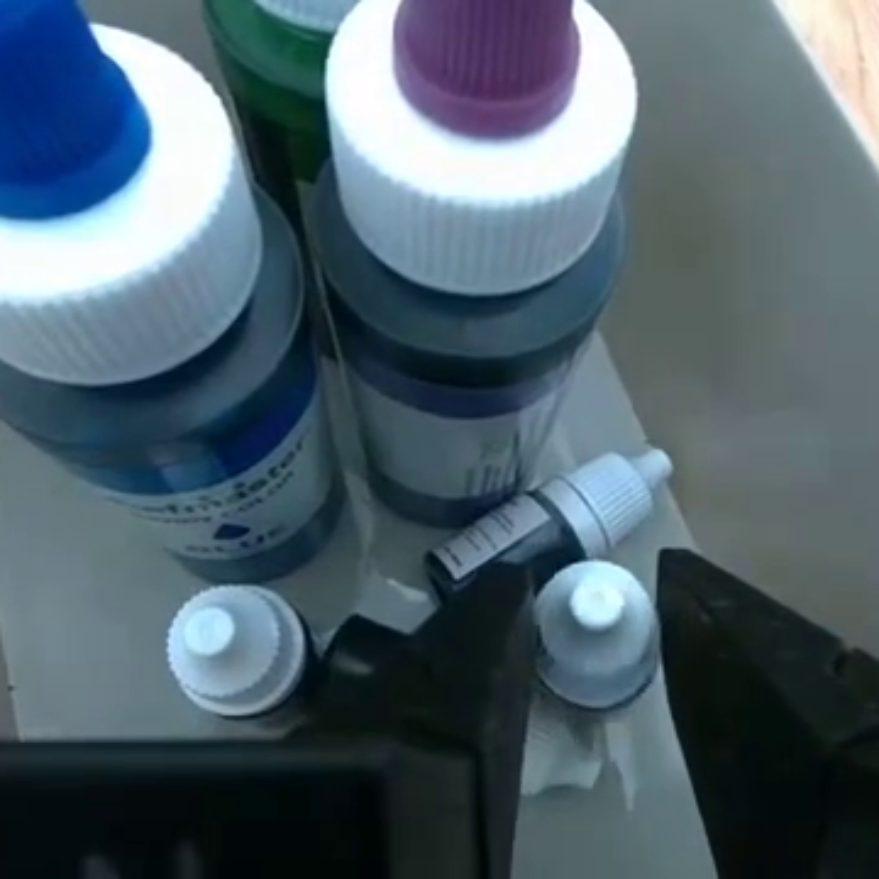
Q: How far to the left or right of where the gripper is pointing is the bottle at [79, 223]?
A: 1.7 inches to the left
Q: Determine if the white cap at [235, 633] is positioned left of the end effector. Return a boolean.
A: True
